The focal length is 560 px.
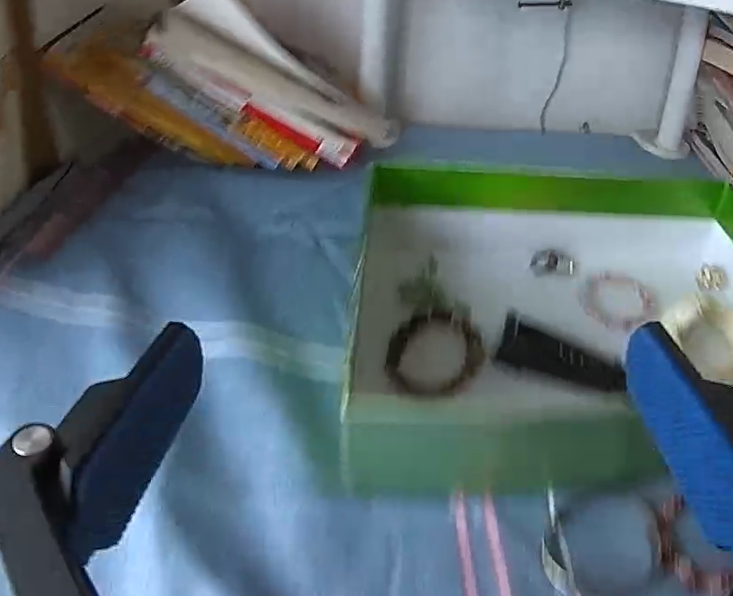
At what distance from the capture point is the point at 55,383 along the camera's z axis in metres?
0.29

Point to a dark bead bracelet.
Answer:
[436, 358]

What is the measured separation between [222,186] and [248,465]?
0.27 m

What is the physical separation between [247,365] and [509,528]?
16.8 cm

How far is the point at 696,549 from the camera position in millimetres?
221

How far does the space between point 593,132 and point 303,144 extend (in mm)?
377

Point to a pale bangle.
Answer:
(715, 331)

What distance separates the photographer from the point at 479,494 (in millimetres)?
255

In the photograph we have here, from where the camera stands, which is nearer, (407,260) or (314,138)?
(407,260)

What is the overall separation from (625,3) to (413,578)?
0.59m

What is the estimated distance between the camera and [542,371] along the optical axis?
30.4 cm

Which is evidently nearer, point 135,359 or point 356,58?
point 135,359

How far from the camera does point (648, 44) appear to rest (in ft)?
1.76

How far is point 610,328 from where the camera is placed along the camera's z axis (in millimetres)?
344

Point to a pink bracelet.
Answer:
[620,301]

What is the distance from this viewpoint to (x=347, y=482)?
0.25m

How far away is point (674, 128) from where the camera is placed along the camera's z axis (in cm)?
54.0

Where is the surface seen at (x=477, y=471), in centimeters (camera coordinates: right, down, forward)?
(4.7, 7.9, 23.8)

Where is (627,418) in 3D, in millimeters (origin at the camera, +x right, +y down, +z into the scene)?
(105, 54, 210)

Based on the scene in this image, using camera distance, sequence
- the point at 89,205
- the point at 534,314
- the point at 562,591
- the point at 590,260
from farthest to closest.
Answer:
the point at 89,205 → the point at 590,260 → the point at 534,314 → the point at 562,591
